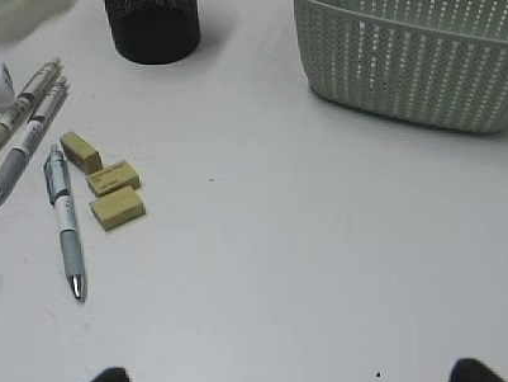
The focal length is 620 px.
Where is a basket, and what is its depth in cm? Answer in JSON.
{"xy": [436, 64], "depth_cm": 43.7}
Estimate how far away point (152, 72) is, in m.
0.527
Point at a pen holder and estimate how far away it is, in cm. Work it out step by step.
Pixel: (153, 32)
Endpoints: (112, 32), (200, 32)
Apparent span = 200 - 112 = 88 px
Actual span ≈ 7.4 cm
Distance = focal length * actual span / apparent span = 620 * 7.4 / 88 = 52.1 cm
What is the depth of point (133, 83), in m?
0.519
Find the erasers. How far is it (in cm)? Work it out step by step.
Pixel: (100, 191)
Endpoints: (89, 183), (136, 173)
Apparent span = sqrt((136 - 89)^2 + (183 - 173)^2) = 48 px
Actual span ≈ 3.3 cm
Distance = focal length * actual span / apparent span = 620 * 3.3 / 48 = 42.6 cm
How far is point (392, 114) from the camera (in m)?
0.491
